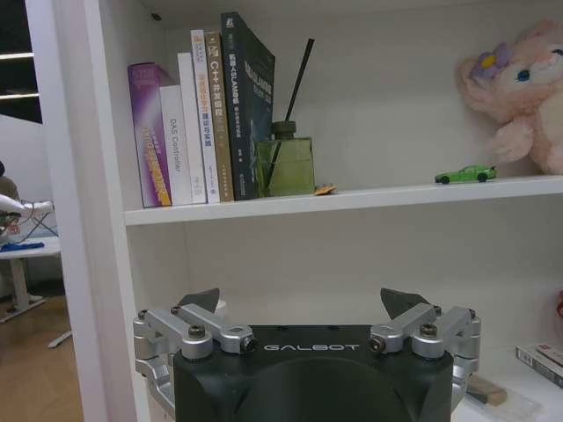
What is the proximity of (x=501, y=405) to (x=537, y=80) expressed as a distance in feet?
1.679

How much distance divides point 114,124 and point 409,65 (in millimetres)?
525

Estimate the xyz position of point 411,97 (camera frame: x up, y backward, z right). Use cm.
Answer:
(22.5, -65.2, 24.4)

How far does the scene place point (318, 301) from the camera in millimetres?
697

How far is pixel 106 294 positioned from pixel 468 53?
0.854 metres

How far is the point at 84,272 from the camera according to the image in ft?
2.303

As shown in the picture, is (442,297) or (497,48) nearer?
(497,48)

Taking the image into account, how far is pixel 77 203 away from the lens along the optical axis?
0.690 meters

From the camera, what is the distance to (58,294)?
12.459ft

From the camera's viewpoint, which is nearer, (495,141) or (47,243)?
(495,141)

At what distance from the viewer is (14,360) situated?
239.0cm

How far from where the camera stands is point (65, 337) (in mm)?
2652

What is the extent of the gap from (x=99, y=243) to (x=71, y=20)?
0.435 metres

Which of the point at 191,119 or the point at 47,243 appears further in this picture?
the point at 47,243

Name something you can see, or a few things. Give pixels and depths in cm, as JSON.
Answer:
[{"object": "tiny green toy car", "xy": [465, 174], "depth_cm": 49.8}]

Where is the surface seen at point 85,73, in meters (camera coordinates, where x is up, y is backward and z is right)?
(0.277, -0.668, -0.382)

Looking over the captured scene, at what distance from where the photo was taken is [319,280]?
693mm

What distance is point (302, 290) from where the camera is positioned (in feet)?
2.282
